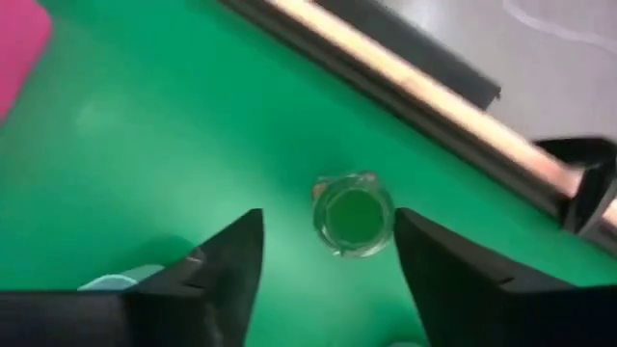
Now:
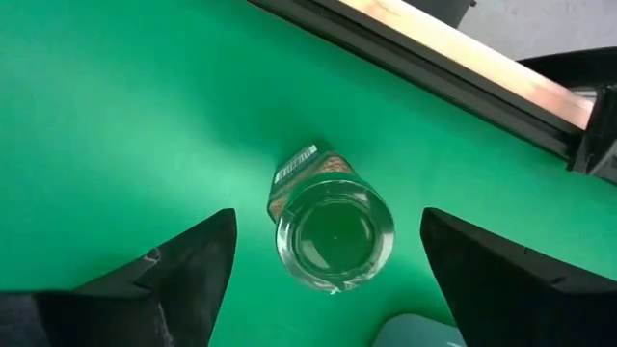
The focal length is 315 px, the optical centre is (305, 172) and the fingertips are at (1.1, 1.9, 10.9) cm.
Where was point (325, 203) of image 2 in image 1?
[350, 190]
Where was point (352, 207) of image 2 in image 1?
[368, 197]
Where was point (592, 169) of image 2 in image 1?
[580, 230]
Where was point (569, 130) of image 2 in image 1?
[560, 198]
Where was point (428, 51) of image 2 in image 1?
[453, 122]
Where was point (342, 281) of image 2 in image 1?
[345, 249]
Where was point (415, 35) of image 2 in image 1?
[442, 107]
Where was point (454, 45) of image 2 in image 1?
[476, 121]
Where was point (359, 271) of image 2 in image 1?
[360, 245]
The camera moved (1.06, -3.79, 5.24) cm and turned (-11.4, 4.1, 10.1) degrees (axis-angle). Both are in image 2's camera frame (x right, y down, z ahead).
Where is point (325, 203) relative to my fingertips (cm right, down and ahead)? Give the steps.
In image 1: (350, 190)
Lens distortion: small
Corrected for the turn = (350, 190) rotated by (11.4, -4.1, -10.1) degrees = (325, 121)
Shift in y = 121 − 203 = -82 px
Pixels from centre = 121 − 172 = -51 px
Depth = (focal length × move down − pixels from centre × move ahead) ÷ shift = (315 × (-3.79) − (-51) × 5.24) ÷ (-82) = (-1193.85 − (-267.24)) ÷ (-82) = -926.61 ÷ (-82) = 11.3 cm
Right of the camera = (x − centre x) × depth ÷ focal length = (325 − 305) × 11.3 ÷ 315 = 0.7 cm
Down from the camera = (y − centre y) × depth ÷ focal length = (203 − 172) × 11.3 ÷ 315 = 1.1 cm
From the fingertips = (right, down, depth) − fingertips = (0.7, 1.1, 11.3) − (1.1, 1.9, 10.9) = (-0.4, -0.8, 0.4) cm
Would closing now pinch that exact spot? maybe
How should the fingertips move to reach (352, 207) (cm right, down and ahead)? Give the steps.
In image 1: (368, 197)
Lens distortion: small
Corrected for the turn = (368, 197) rotated by (11.4, -4.1, -10.1) degrees = (343, 125)
Shift in y = 125 − 207 = -82 px
Pixels from centre = 125 − 172 = -47 px
Depth = (focal length × move down − pixels from centre × move ahead) ÷ shift = (315 × (-3.79) − (-47) × 5.24) ÷ (-82) = (-1193.85 − (-246.28)) ÷ (-82) = -947.57 ÷ (-82) = 11.6 cm
Right of the camera = (x − centre x) × depth ÷ focal length = (352 − 305) × 11.6 ÷ 315 = 1.7 cm
Down from the camera = (y − centre y) × depth ÷ focal length = (207 − 172) × 11.6 ÷ 315 = 1.3 cm
From the fingertips = (right, down, depth) − fingertips = (1.7, 1.3, 11.6) − (1.1, 1.9, 10.9) = (0.6, -0.6, 0.7) cm
Would closing now pinch that exact spot? maybe
